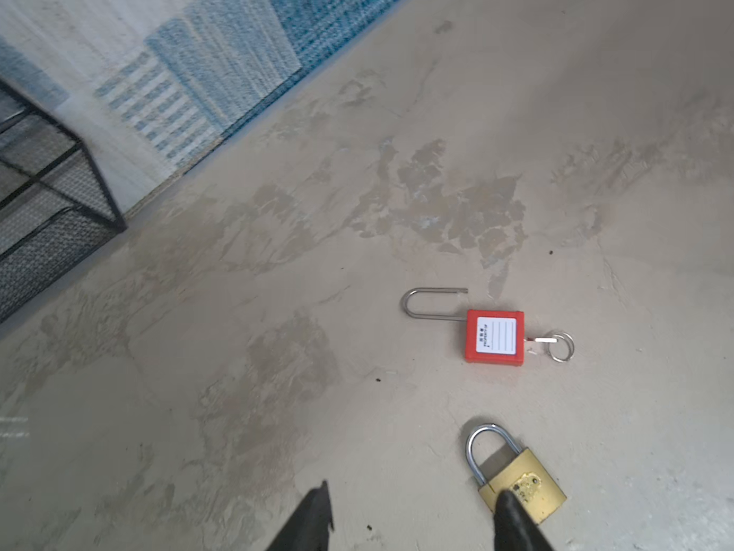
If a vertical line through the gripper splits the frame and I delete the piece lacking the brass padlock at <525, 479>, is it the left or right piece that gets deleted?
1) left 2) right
1)
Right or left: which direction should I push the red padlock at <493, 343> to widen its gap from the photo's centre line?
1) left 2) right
2)
